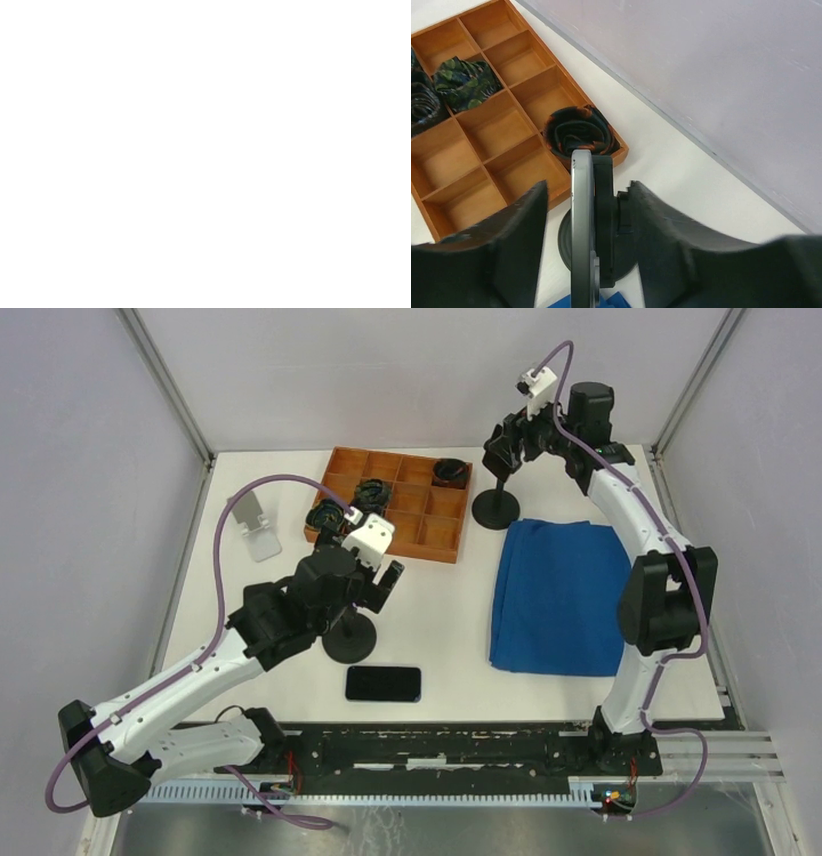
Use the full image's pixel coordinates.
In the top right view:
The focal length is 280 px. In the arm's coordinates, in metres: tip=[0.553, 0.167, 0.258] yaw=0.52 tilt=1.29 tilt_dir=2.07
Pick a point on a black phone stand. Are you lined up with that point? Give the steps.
Black phone stand: at (604, 212)
Going straight down, the gripper lands at: (577, 237)
Error right in the image ≈ 0.008 m
Error up in the image ≈ -0.014 m (as if seen from straight overhead; perspective puts the point's pixel above the landing spot)
Image right, in the arm's axes = (cos(yaw), sin(yaw)) = (cos(0.52), sin(0.52)) = (0.868, 0.497)
Image up, in the arm's axes = (-sin(yaw), cos(yaw)) = (-0.497, 0.868)
Move = error right * image right + error up * image up = 0.008 * (0.868, 0.497) + (-0.014) * (-0.497, 0.868) = (0.014, -0.008) m
Target = tip + move = (0.553, 0.167) + (0.014, -0.008) = (0.567, 0.159) m
Distance to move = sqrt(0.014^2 + (-0.008)^2) = 0.016 m
Lined up (within 0.02 m)? 0.016 < 0.02, so yes
